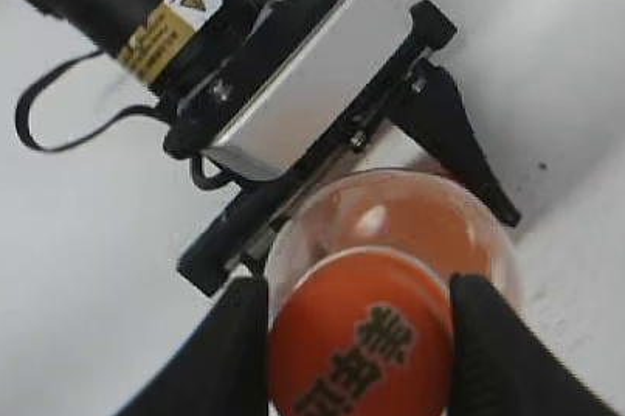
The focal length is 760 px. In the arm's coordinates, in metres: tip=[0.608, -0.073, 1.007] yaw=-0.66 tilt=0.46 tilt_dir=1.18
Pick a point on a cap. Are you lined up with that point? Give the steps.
Cap: at (362, 356)
Spot straight below the gripper: (362, 338)
Offset right in the image ~ 0.001 m
Offset up in the image ~ -0.002 m
Image right, in the arm's axes = (cos(yaw), sin(yaw)) = (cos(-0.66), sin(-0.66)) = (0.790, -0.613)
Image up, in the arm's axes = (-sin(yaw), cos(yaw)) = (0.613, 0.790)
Move = offset right * image right + offset up * image up = 0.001 * (0.790, -0.613) + (-0.002) * (0.613, 0.790) = (0.000, -0.002) m
Goal = tip + move = (0.608, -0.073) + (0.000, -0.002) = (0.608, -0.075) m
Distance to move = sqrt(0.000**2 + (-0.002)**2) = 0.002 m
Lined up (within 0.02 m)? 0.002 < 0.02, so yes
